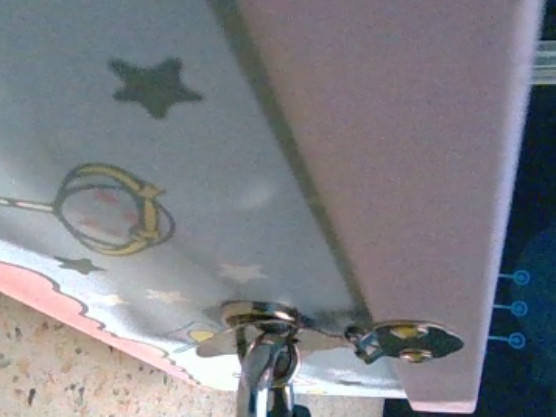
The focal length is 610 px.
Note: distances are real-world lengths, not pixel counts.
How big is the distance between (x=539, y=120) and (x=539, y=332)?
0.858 feet

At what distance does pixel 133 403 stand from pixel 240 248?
0.100 meters

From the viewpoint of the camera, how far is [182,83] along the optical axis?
0.176 ft

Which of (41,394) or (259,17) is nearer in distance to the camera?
(259,17)

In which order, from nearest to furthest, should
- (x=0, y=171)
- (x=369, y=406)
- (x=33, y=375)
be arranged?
(x=0, y=171), (x=33, y=375), (x=369, y=406)

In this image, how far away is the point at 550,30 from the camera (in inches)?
29.23

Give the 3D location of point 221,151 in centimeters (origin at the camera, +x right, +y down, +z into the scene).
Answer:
(-0.6, -0.6, 6.2)

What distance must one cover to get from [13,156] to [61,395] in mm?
84

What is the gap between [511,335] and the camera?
682mm

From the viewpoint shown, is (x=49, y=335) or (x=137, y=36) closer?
(x=137, y=36)

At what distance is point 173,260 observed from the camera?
0.090 meters

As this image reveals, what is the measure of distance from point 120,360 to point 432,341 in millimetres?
88

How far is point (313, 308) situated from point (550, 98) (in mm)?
761

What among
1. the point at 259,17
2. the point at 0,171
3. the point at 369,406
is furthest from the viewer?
the point at 369,406

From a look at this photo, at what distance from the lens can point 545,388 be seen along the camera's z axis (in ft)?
2.140

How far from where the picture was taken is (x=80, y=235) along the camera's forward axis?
85mm

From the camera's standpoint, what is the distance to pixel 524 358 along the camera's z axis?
670 mm

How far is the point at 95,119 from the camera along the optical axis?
0.060 meters

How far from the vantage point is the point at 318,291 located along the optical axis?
0.092 m

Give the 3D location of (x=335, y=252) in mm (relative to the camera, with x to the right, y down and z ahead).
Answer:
(7, 6, 80)

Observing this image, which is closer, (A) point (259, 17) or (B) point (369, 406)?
(A) point (259, 17)

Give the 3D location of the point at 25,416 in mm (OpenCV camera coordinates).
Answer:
(-53, 44, 123)
